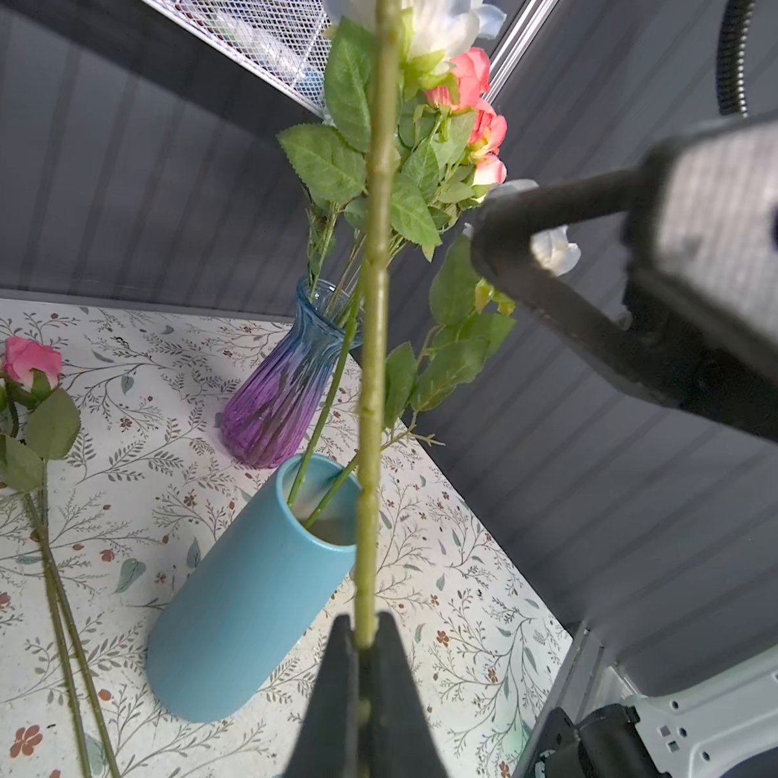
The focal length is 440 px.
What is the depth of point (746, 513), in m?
0.599
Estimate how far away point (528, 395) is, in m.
0.773
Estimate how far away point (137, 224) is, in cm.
59.7
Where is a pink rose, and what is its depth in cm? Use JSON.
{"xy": [29, 358], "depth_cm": 42.8}
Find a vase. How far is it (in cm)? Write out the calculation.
Pixel: (271, 571)
Opposite edges: (208, 551), (306, 630)
Size in pixels = √((306 − 208)² + (630 − 551)²) = 126 px
True size ≈ 8.2 cm
Distance from the camera = focal length × true size ÷ size in pixels = 440 × 8.2 ÷ 126 = 28.6 cm
